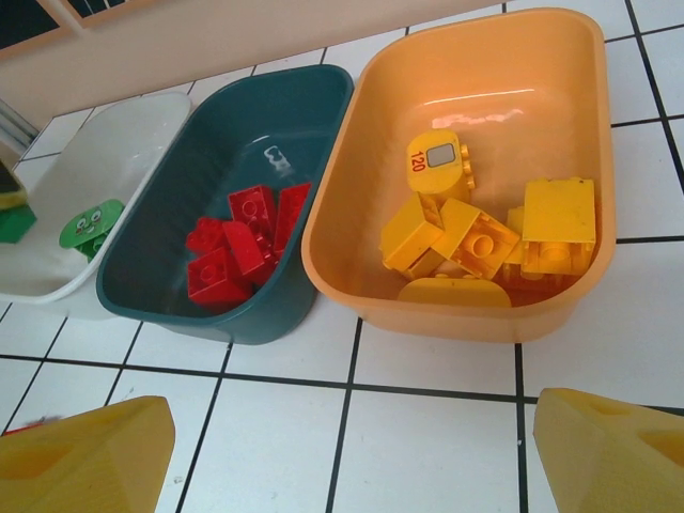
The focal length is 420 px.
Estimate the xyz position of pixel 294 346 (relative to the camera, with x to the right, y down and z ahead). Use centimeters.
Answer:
(-3.3, 6.0, 29.6)

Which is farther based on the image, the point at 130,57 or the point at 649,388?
the point at 130,57

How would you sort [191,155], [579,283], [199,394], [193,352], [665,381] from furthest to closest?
[191,155], [193,352], [199,394], [665,381], [579,283]

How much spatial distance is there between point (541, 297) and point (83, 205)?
0.46 meters

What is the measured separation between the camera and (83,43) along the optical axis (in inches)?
22.20

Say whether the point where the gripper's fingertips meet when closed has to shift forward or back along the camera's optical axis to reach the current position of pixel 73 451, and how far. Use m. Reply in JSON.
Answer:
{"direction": "back", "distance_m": 0.027}

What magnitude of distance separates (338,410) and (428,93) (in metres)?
0.27

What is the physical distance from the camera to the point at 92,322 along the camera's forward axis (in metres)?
0.39

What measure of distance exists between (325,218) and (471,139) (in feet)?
0.49

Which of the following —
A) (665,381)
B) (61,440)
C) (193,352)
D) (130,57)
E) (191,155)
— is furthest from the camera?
(130,57)

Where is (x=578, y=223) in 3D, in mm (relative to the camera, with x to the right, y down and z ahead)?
(113, -18, 200)

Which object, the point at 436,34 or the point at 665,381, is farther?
the point at 436,34

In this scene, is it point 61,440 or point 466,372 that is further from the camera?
point 466,372

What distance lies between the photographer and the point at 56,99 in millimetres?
662

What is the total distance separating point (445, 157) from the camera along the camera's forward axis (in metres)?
0.29

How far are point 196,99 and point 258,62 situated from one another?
94 mm

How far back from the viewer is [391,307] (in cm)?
20.9

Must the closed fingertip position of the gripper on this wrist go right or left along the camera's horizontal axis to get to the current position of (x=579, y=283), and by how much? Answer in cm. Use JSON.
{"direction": "right", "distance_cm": 10.3}

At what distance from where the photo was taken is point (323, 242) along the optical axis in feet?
0.87

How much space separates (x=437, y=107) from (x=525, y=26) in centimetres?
8.7

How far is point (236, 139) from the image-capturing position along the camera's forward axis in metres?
0.42

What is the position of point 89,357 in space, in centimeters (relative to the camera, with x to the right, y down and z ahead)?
(-21.8, 8.3, 36.2)

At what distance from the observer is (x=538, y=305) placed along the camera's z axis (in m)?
0.19

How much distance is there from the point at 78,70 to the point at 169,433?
2.265 ft

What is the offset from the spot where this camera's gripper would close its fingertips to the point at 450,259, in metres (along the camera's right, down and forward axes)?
(0.057, -0.035, 0.135)

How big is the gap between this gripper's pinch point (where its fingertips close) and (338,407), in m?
0.18

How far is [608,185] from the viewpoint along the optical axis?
0.671 feet
